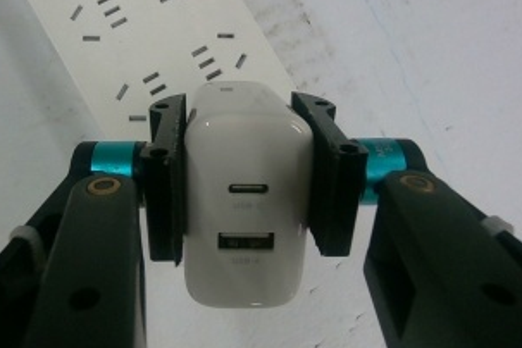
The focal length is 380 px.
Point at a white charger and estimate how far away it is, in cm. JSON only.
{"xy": [247, 135], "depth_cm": 8.7}
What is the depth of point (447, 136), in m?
0.208
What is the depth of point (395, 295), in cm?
7.0
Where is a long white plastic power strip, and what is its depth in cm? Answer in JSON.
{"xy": [154, 31], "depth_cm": 17.0}
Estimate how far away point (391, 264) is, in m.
0.073
